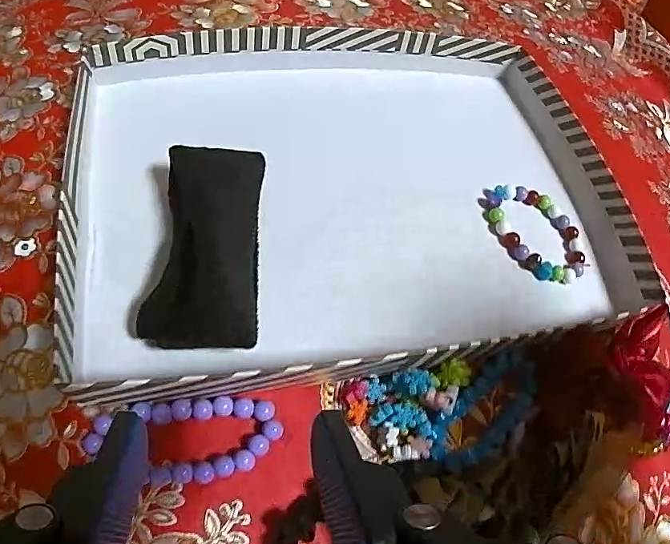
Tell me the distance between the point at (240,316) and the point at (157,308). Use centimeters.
3.7 cm
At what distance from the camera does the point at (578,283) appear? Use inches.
11.3 in
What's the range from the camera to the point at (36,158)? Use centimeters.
25.9 cm
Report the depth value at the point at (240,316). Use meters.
0.206 m
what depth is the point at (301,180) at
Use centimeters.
28.0 cm
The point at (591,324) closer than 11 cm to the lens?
no
